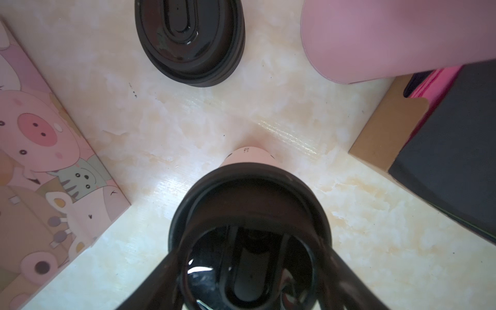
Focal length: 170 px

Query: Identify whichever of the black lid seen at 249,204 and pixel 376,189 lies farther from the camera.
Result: pixel 376,189
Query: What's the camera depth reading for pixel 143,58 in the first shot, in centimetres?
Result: 17.3 centimeters
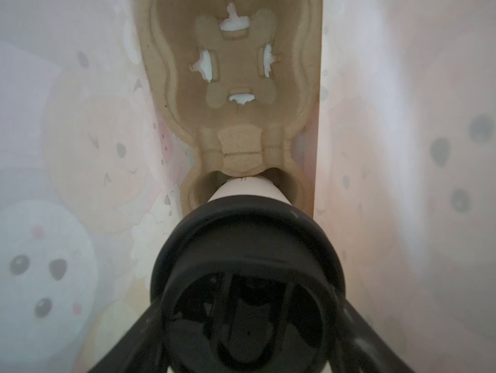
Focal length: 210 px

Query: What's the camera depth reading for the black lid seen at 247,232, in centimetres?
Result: 7.8 centimeters
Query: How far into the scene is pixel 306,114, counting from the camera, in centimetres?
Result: 13.9 centimeters
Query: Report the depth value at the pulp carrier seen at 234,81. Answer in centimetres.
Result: 15.1 centimeters
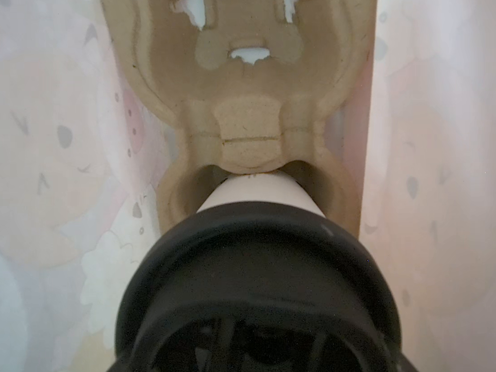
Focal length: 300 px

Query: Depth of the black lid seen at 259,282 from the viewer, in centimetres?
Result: 7.1 centimeters
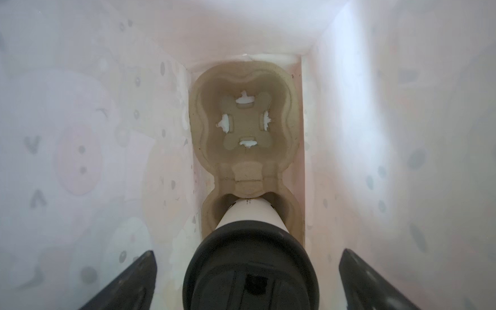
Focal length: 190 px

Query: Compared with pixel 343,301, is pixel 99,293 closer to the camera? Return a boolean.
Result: true
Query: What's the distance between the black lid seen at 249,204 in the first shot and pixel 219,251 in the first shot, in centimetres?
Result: 2.5 centimeters
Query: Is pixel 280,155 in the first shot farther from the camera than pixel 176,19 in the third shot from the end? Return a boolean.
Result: true
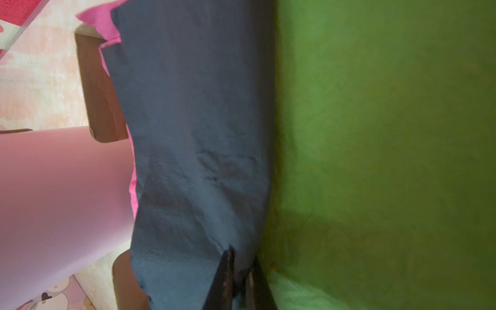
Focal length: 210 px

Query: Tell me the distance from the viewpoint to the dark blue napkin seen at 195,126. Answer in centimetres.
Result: 8.8 centimeters
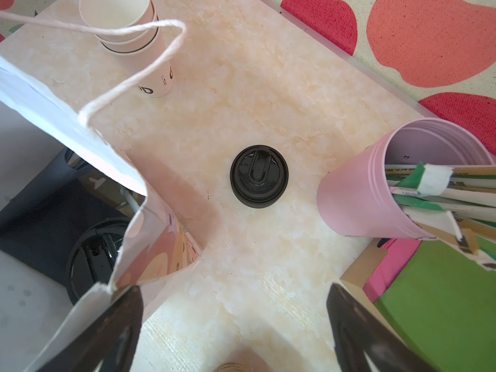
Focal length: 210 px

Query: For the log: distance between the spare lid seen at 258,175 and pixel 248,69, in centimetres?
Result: 21.4 centimeters
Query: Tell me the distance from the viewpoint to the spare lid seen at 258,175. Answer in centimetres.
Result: 30.5 centimeters
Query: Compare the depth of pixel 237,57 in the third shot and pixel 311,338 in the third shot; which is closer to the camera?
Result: pixel 311,338 in the third shot
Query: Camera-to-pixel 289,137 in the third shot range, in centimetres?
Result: 14.2 centimeters
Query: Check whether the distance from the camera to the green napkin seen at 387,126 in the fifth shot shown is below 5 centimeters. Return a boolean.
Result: false
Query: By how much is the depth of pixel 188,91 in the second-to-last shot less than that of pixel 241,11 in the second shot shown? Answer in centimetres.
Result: 4.2 centimeters
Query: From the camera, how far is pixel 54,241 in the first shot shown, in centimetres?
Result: 12.8 centimeters
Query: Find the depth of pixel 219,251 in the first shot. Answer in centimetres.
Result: 7.6 centimeters
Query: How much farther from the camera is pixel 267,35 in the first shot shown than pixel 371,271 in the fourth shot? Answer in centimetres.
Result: 9.6 centimeters
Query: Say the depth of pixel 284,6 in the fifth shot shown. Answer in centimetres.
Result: 7.1 centimeters
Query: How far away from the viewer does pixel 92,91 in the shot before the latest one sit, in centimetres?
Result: 11.5 centimeters
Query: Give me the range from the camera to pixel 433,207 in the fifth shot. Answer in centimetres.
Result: 7.0 centimeters
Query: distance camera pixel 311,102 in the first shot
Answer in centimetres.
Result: 18.5 centimeters
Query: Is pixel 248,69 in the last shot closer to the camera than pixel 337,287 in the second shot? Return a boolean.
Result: false
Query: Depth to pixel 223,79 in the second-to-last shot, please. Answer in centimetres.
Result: 7.6 centimeters
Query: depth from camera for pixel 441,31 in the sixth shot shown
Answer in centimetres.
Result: 32.5 centimeters
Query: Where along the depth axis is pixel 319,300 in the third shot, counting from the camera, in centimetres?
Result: 7.0 centimeters
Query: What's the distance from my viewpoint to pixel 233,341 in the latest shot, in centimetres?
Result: 30.3 centimeters
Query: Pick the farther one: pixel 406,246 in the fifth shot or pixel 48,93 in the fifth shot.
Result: pixel 48,93 in the fifth shot
